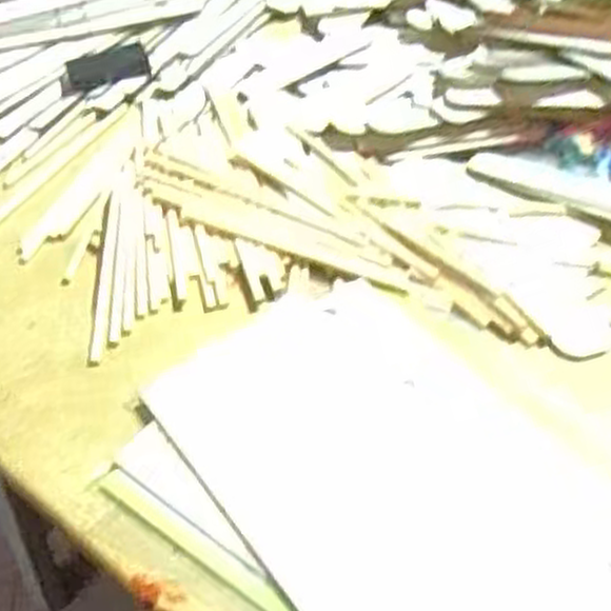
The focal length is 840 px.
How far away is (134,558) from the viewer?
33.5cm

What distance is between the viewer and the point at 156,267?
1.452ft

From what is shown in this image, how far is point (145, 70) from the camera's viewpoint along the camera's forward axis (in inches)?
22.26

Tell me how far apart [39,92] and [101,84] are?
0.145ft

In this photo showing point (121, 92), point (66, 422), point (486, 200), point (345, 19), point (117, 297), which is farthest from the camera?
point (345, 19)

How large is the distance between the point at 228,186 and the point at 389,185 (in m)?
0.091

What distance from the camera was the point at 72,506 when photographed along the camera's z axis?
35.0cm

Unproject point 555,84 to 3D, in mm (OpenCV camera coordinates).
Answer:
(145, -133, 514)

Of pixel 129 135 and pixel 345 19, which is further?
pixel 345 19

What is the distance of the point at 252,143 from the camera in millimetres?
509

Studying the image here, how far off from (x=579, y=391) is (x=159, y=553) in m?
0.197

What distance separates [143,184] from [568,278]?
0.234m

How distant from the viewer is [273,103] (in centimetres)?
55.0

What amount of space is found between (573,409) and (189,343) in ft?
0.569

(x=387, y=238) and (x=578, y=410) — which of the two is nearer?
(x=578, y=410)

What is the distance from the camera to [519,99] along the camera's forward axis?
50.9 cm

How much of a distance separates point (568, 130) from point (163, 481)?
12.42 inches

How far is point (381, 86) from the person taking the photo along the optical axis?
549 mm

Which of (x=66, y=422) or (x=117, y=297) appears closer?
(x=66, y=422)

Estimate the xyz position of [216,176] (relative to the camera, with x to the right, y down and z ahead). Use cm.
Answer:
(-5.3, -7.6, 48.3)

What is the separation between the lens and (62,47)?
1.944ft

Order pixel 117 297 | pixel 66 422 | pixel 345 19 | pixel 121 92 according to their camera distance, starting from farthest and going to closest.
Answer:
pixel 345 19 → pixel 121 92 → pixel 117 297 → pixel 66 422

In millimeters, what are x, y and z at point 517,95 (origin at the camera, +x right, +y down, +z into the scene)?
(123, -126, 510)
